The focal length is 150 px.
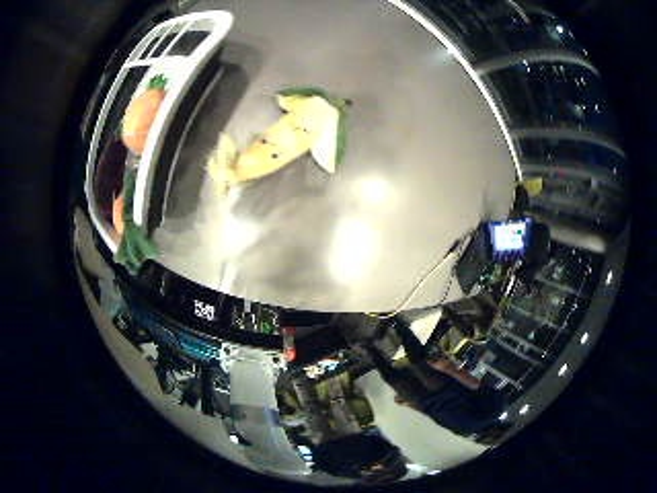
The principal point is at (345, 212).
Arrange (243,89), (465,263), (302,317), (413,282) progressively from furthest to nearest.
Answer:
(302,317) > (465,263) > (413,282) > (243,89)

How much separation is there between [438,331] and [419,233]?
2.805 metres

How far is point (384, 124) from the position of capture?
0.993ft

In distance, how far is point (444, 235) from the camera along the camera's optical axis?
0.439m

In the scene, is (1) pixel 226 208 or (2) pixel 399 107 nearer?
(1) pixel 226 208

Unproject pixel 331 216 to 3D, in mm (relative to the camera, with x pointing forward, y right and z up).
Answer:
(291, -32, -20)

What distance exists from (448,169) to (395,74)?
29.9 cm

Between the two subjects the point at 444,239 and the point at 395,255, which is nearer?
the point at 395,255

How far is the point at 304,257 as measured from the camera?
0.926ft

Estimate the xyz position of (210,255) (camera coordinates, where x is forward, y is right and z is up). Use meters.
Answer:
(0.213, -0.253, -0.091)

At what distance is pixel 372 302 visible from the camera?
1.208ft

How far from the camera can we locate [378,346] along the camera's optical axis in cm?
134.3

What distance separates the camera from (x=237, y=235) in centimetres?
23.0

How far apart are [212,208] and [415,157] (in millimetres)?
435

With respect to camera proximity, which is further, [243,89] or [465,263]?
[465,263]

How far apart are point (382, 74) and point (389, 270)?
0.472 meters

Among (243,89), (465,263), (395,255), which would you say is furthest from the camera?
(465,263)

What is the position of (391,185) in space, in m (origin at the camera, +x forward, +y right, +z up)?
(0.331, 0.093, 0.044)

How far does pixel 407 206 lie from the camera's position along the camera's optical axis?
0.358 m

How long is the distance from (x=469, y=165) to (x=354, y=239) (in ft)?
1.589

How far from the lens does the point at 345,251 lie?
0.313 metres

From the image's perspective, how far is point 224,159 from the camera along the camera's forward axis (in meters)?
0.192

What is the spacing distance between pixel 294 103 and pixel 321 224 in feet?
0.690
